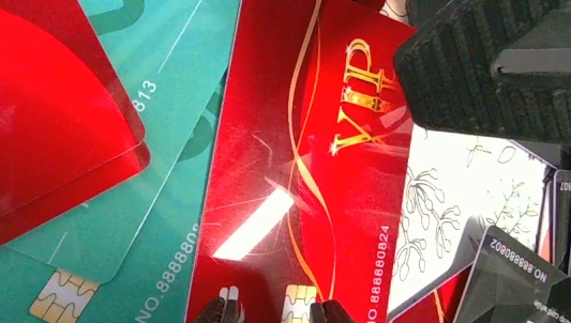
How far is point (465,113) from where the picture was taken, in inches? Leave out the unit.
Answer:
3.1
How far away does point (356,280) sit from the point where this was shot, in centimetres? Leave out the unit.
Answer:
11.6
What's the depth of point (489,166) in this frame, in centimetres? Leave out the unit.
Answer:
14.5
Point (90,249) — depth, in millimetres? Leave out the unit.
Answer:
85
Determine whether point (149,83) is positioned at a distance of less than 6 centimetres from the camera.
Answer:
no
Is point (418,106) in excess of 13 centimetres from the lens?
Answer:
no
